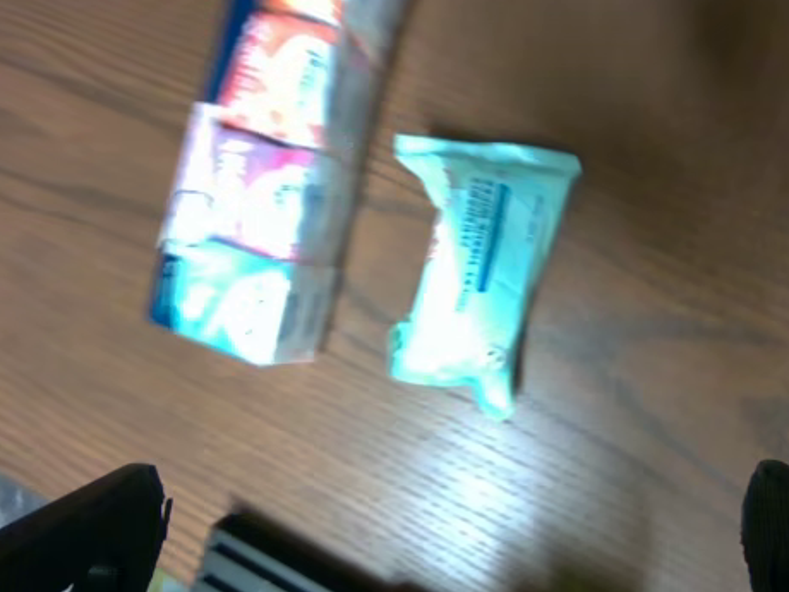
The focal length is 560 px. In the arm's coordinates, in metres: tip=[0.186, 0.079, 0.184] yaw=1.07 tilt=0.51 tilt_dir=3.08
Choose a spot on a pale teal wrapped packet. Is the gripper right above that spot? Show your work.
Pale teal wrapped packet: pixel (479, 265)
Spot straight below the gripper: (508, 375)
Gap right in the picture ≈ -0.013 m
Gap up in the picture ≈ 0.050 m
Picture right, in the arm's axes = (cos(yaw), sin(yaw)) = (cos(1.07), sin(1.07)) = (0.480, 0.877)
Picture up, in the arm's axes = (-sin(yaw), cos(yaw)) = (-0.877, 0.480)
Move = gap right × picture right + gap up × picture up = -0.013 × (0.480, 0.877) + 0.050 × (-0.877, 0.480) = (-0.050, 0.013) m
Goal = tip + move = (0.186, 0.079) + (-0.050, 0.013) = (0.136, 0.092) m
Distance to move = √((-0.050)² + 0.013²) = 0.052 m
Lined up (within 0.02 m)? 0.052 ≥ 0.02, so no
